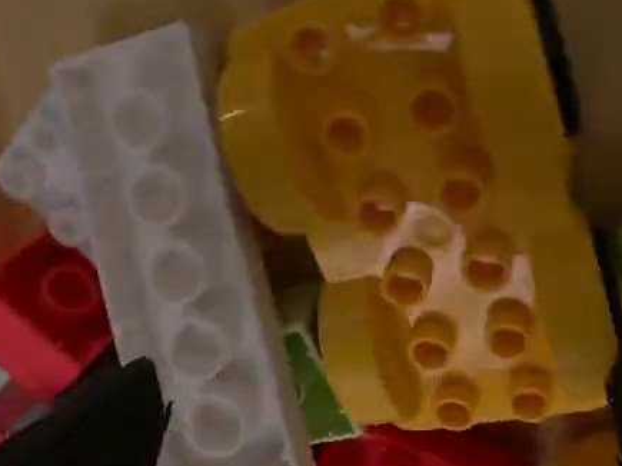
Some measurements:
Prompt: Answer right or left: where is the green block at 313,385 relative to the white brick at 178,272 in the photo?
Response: right

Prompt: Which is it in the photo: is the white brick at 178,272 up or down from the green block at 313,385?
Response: up

